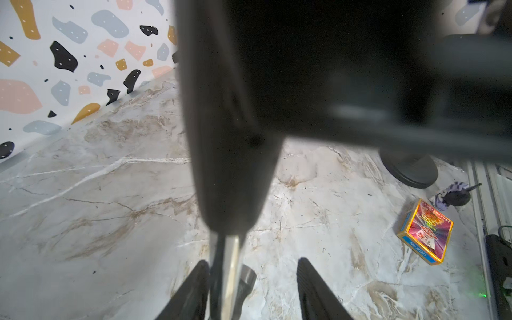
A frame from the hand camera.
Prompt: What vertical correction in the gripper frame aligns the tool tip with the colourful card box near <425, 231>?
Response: 5.3 inches down

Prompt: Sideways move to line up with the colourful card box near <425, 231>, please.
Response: 11.3 inches to the right

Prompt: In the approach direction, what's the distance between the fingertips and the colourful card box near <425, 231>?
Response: 6.2 inches

